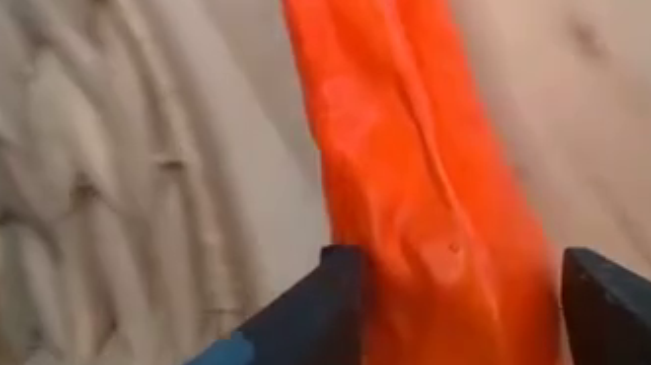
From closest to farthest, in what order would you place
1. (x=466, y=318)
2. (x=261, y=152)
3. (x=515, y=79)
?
1. (x=466, y=318)
2. (x=515, y=79)
3. (x=261, y=152)

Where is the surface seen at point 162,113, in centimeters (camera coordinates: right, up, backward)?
(-3.7, 1.6, -15.3)

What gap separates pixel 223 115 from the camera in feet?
0.505

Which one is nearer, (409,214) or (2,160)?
(409,214)

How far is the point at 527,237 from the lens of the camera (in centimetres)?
10.9

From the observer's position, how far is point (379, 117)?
110 mm

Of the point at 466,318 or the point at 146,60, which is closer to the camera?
the point at 466,318

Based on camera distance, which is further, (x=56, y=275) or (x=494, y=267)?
(x=56, y=275)

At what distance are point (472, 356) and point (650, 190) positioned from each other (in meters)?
0.051

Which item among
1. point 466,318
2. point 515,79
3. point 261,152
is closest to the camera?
point 466,318

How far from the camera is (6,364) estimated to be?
0.173 m

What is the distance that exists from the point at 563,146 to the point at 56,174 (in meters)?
0.117

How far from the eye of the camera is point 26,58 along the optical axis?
161 mm

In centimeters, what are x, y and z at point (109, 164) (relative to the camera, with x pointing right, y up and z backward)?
(-4.9, 0.4, -15.5)

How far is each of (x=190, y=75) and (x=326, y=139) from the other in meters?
0.056

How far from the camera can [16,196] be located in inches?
6.56

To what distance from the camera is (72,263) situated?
0.162 metres

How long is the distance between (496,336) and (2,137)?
0.128 m

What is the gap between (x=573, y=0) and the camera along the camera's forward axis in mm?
123

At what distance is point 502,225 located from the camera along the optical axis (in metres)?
0.106

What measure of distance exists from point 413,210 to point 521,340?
0.028m

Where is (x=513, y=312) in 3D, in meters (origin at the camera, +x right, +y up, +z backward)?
(0.031, -0.021, -0.102)
